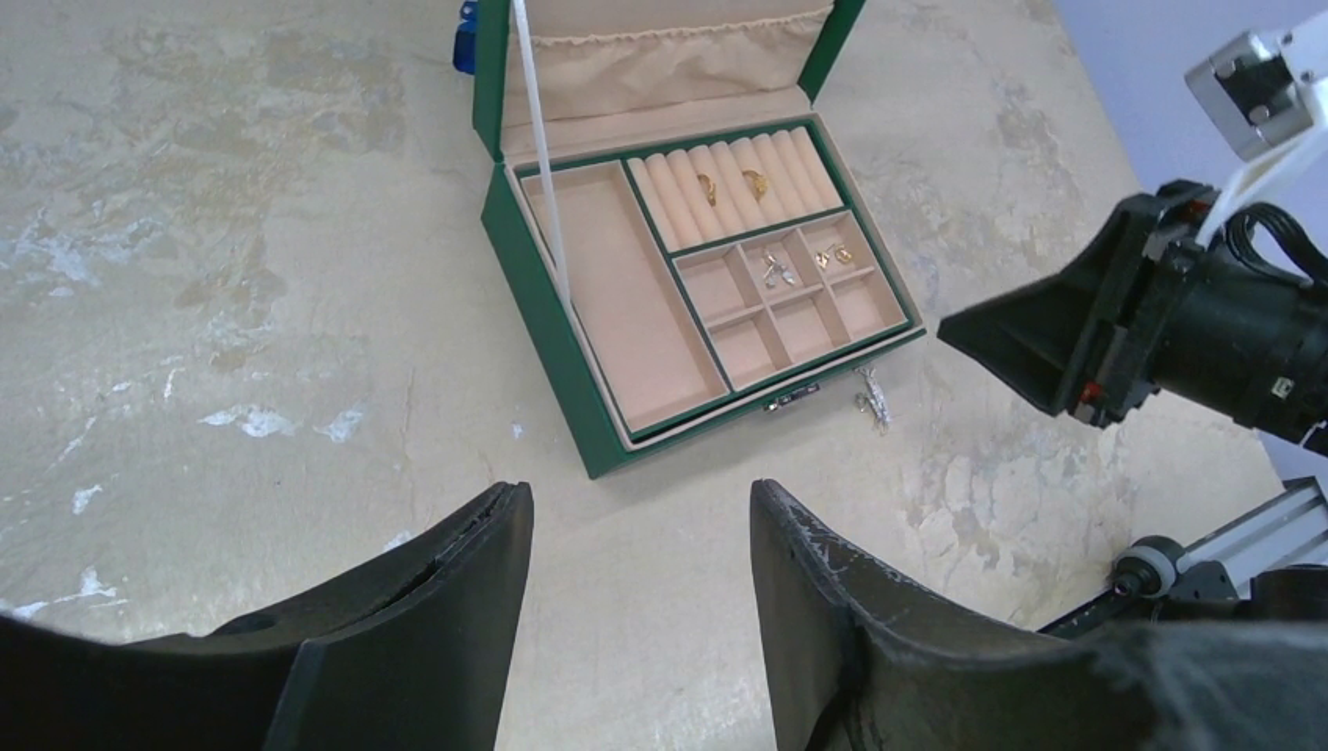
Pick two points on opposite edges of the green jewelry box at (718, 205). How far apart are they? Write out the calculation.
True size ≈ 23.7 cm
Endpoints: (493, 246), (852, 181)
Apparent size = √((852 − 493)² + (246 − 181)²) = 365 px
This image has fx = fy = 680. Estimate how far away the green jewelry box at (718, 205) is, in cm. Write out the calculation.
Distance = focal length × true size ÷ apparent size = 680 × 23.7 ÷ 365 = 44.2 cm
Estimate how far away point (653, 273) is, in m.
0.38
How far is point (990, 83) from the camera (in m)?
0.65
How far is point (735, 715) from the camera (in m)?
0.37
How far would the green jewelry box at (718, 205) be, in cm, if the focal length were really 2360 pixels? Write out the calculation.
Distance = focal length × true size ÷ apparent size = 2360 × 23.7 ÷ 365 = 153.2 cm
